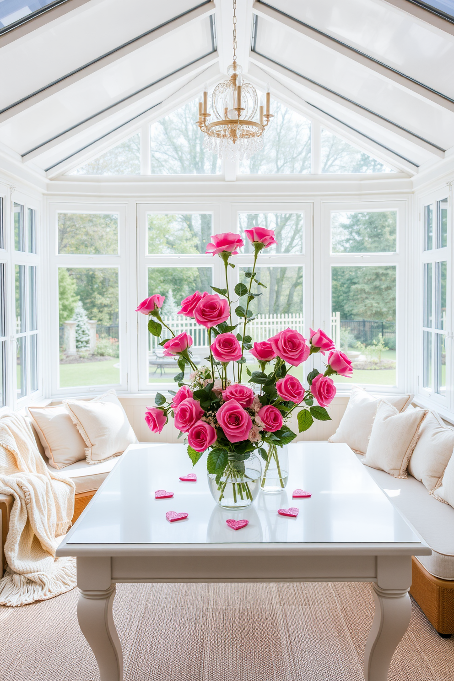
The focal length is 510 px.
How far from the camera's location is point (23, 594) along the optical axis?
102 inches

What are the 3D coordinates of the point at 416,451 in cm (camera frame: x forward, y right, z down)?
(316, 118, 70)

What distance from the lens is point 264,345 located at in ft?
5.32

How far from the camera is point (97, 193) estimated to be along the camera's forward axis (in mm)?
4188

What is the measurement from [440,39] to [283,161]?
189cm

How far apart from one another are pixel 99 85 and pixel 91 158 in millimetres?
1020

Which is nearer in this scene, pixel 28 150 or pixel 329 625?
pixel 329 625

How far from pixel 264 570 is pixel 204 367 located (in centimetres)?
68

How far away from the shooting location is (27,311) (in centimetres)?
387

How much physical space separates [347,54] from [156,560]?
9.34ft

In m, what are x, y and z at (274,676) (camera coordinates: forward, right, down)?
(2.02, 0.19, 1.34)

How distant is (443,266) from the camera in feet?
12.0

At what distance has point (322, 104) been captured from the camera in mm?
3902

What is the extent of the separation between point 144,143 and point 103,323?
1.55 metres

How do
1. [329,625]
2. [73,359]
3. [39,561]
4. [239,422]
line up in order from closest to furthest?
[239,422] → [329,625] → [39,561] → [73,359]

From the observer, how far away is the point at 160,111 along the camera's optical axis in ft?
13.3

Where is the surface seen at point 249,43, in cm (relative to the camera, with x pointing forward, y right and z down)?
(336, 15, -197)

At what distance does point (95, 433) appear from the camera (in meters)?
3.61

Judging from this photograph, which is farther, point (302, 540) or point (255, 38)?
point (255, 38)

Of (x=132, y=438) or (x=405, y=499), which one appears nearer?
(x=405, y=499)

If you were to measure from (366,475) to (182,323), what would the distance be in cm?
253

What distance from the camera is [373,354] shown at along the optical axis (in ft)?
14.2

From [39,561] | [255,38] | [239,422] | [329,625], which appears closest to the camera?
[239,422]
